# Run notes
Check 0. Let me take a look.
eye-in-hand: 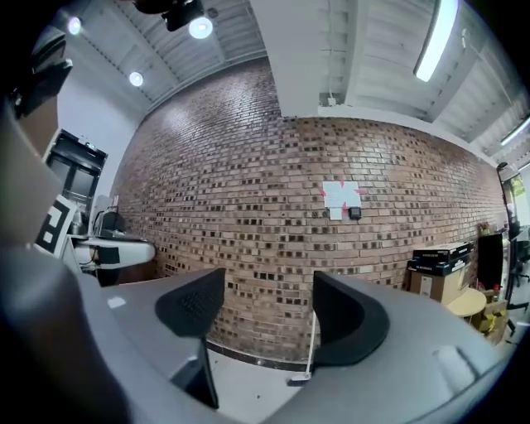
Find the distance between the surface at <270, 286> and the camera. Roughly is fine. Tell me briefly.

It's about 34 inches away.

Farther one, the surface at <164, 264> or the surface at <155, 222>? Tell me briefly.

the surface at <155, 222>

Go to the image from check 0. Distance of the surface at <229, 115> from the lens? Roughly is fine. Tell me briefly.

Roughly 57 inches.

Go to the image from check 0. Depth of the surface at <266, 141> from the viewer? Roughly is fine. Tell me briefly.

That's 46 inches.

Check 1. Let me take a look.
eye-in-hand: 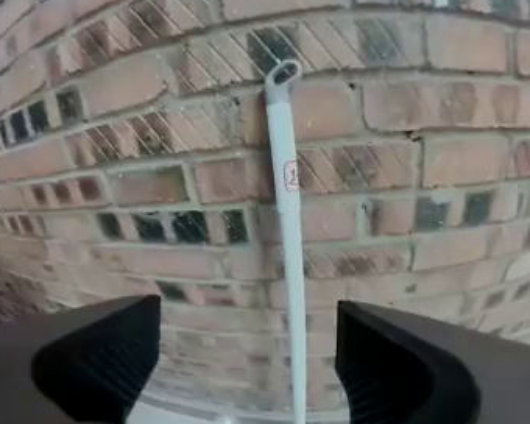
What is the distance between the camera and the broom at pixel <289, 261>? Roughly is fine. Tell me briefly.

9 inches.

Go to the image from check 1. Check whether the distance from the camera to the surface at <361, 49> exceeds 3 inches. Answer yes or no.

yes

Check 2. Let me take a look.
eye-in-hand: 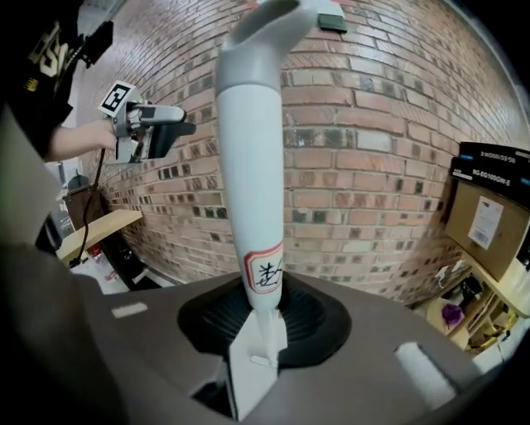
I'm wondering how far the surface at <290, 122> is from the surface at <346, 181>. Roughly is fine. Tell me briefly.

Roughly 9 inches in a straight line.

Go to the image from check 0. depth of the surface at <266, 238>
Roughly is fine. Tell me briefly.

Looks like 38 inches.

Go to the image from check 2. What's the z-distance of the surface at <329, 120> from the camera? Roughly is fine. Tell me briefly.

Close to 11 inches.

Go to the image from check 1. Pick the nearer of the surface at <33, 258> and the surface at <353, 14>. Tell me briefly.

It's the surface at <353, 14>.

